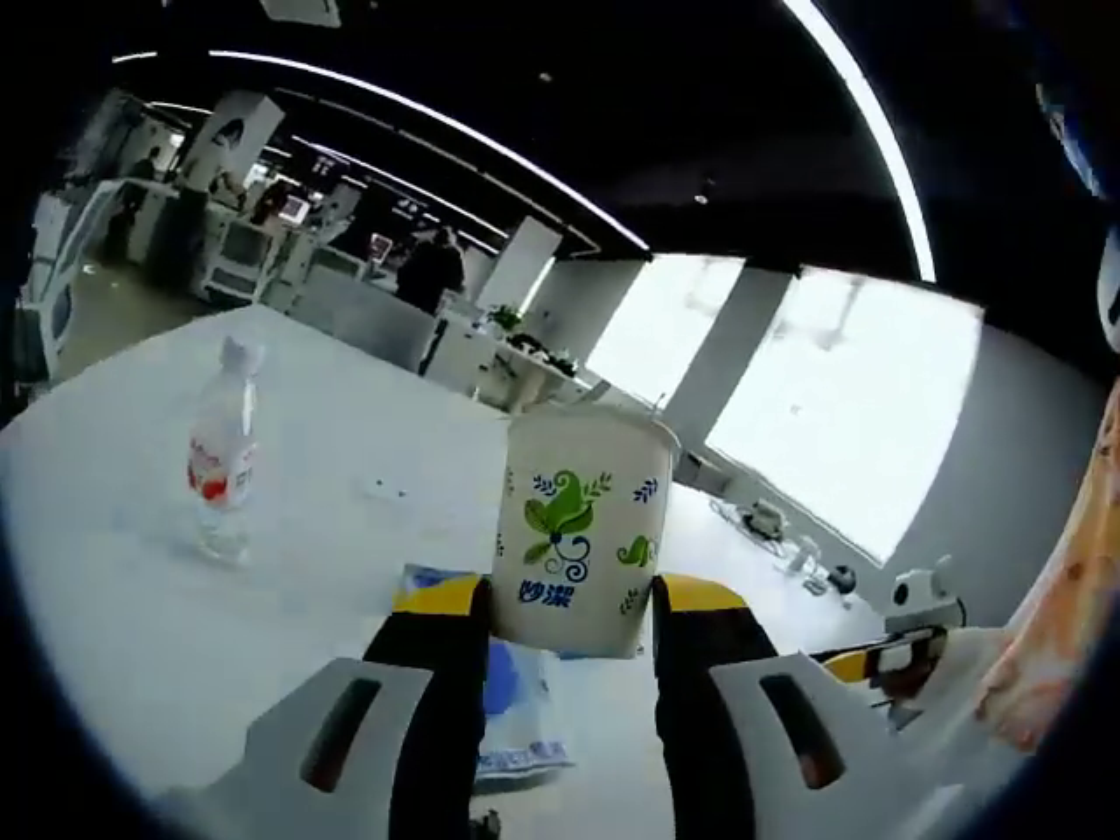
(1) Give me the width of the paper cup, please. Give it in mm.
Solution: 50 millimeters
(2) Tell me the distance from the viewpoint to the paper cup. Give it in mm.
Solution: 105 millimeters
